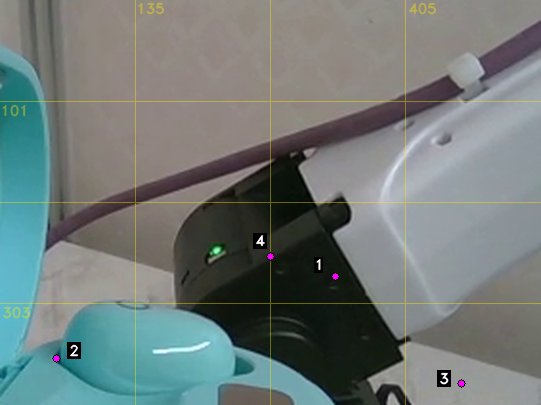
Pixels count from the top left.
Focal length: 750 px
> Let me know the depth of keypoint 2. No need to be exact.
9 cm
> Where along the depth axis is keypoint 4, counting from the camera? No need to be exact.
23 cm
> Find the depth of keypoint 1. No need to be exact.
23 cm
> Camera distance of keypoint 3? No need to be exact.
68 cm
